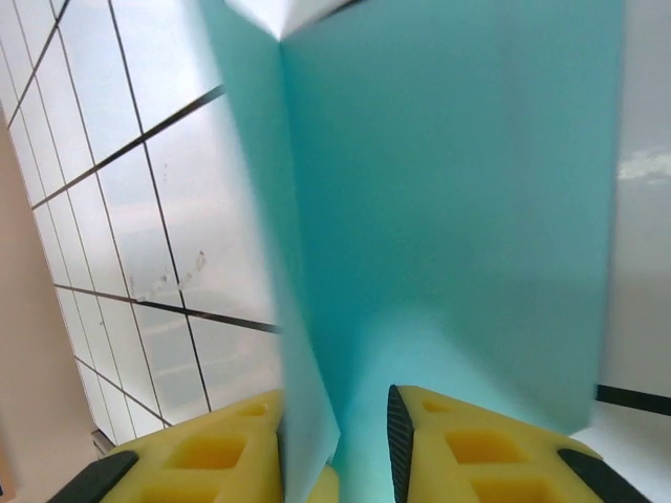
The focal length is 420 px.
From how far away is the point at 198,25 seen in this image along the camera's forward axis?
0.534 feet

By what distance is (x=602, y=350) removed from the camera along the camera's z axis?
0.284 feet

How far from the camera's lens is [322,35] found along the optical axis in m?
0.120

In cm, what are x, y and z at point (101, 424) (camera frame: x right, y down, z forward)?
(-31.1, 22.4, 54.5)

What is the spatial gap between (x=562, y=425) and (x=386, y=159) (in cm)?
7.9

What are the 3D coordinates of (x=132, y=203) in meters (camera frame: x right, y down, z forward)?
(-0.129, -0.033, 0.262)

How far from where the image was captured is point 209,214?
194 mm

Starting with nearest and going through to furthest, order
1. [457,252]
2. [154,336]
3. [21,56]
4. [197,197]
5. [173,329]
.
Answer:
[457,252]
[197,197]
[173,329]
[154,336]
[21,56]

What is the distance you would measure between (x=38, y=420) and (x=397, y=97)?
0.663 m

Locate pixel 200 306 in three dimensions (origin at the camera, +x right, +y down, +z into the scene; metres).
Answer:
(-0.073, 0.028, 0.225)

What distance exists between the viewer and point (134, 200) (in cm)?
25.8

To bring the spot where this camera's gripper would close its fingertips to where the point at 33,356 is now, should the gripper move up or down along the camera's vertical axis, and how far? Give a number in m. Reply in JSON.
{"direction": "down", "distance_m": 0.100}

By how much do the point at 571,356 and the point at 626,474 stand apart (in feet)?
0.089

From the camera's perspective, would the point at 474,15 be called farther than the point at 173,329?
No

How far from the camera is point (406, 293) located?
0.121 m

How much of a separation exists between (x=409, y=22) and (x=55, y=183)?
418 mm

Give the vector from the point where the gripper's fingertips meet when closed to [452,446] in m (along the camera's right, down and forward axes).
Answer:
(0.018, -0.002, -0.023)

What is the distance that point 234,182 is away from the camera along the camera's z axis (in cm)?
17.2

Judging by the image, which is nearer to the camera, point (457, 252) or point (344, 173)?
point (457, 252)

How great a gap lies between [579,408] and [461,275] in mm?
40

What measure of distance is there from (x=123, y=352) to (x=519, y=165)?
377 mm

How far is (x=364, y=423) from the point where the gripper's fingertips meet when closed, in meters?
0.062

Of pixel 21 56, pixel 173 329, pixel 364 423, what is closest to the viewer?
pixel 364 423

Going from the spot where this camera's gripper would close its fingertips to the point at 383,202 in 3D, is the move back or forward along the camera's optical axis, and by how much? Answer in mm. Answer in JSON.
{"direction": "forward", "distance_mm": 26}

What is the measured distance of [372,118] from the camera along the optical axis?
114 mm

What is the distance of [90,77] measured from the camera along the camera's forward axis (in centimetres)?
26.3
